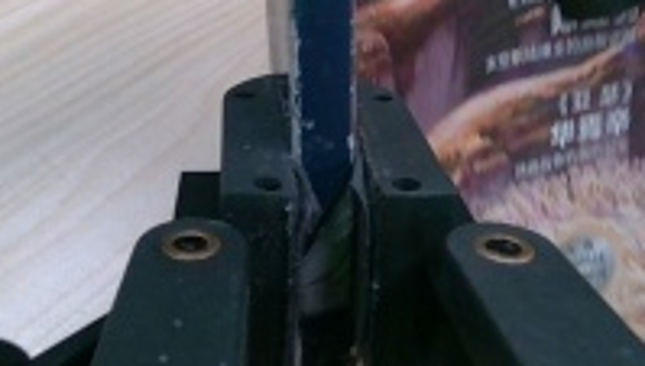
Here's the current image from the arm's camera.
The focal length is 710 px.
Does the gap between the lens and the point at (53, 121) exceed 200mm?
yes
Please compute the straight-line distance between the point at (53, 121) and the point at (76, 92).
20mm
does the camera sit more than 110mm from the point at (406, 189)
no
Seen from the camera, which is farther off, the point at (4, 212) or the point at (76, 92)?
the point at (76, 92)
